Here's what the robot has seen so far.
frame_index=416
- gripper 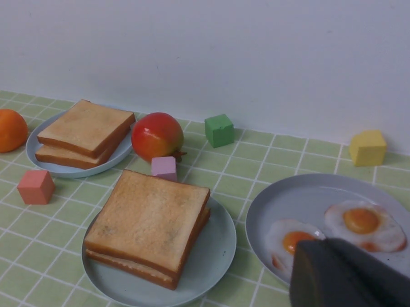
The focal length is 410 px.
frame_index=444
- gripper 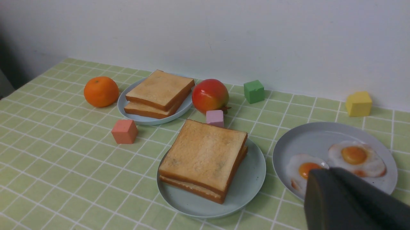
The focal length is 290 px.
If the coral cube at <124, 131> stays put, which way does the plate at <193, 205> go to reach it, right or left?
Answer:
left
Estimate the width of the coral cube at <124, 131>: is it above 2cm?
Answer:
yes
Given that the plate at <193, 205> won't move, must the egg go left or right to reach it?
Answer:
left
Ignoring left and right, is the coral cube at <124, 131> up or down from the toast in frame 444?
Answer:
down
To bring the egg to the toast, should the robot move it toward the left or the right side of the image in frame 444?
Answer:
left
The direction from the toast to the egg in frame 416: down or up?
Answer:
down
